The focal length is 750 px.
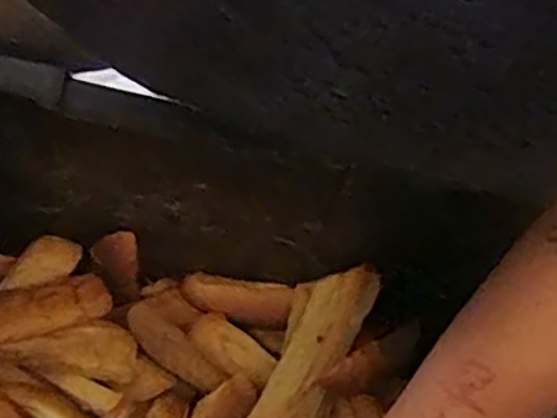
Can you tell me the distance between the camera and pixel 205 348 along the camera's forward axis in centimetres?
58.5

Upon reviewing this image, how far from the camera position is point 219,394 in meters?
0.56

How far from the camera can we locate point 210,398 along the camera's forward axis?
22.07 inches

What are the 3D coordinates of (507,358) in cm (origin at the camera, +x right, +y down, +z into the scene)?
(10.6, 7.1, 35.5)

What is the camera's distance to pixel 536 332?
1.137 feet

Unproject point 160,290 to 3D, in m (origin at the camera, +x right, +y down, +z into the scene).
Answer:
(-0.103, 0.072, 0.646)

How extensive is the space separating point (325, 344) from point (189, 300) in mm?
135

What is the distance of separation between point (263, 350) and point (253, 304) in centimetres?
4.6

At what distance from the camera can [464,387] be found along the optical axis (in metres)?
0.37

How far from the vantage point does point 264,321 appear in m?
0.60

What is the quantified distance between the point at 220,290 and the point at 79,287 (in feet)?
0.37

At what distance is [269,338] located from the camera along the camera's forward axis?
1.905 ft

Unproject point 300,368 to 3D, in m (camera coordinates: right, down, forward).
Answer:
(0.015, 0.113, 0.529)

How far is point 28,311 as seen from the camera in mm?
584

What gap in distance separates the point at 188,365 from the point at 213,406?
3.9 cm

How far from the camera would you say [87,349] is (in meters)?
0.57

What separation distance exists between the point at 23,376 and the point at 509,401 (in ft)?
1.21

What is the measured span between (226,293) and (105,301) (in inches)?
3.87
